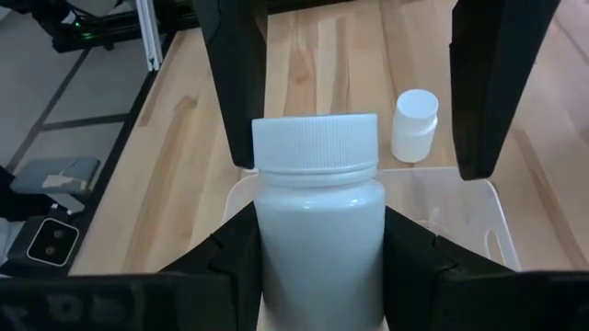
[request] Find the real distance, not the image one, between the spot at pixel (539, 66) and the spot at pixel (22, 51). In cm, please.
[reply] 359.7 cm
[request] Estimate the distance that separates the spot at pixel (531, 225) and the spot at pixel (296, 267). In cm, please.
[reply] 27.9 cm
[request] Need depth of the spot at pixel (314, 142) from the camera. In cm, please.
[reply] 7.1 cm
[request] Depth estimate for the spot at pixel (531, 225), please. In cm, please.
[reply] 26.0 cm
[request] The spot at pixel (292, 42) is how far from the camera? In cm, please.
[reply] 47.4 cm
[request] Is the spot at pixel (539, 66) more in the foreground than the spot at pixel (296, 267)? True or false?
[reply] False
[request] How far back from the lens is the spot at pixel (304, 20)? In cm, please.
[reply] 49.9 cm
[request] How far does the spot at pixel (292, 42) sit from the spot at pixel (304, 20)? In cm, please.
[reply] 5.7 cm
